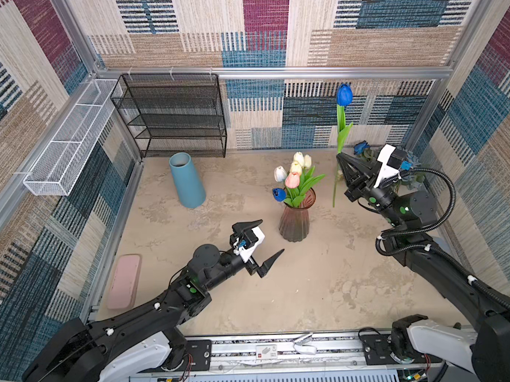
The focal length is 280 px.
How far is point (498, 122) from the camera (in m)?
0.798
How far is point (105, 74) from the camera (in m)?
0.943
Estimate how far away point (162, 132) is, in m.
1.184
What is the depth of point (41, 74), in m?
0.731
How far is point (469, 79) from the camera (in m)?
0.908
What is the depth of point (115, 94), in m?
0.878
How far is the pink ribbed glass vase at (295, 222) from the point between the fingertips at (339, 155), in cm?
37.1
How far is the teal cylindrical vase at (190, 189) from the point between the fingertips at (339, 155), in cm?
53.9
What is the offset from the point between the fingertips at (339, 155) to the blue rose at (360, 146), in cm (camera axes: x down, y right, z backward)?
-8.0, 23.3, -52.6
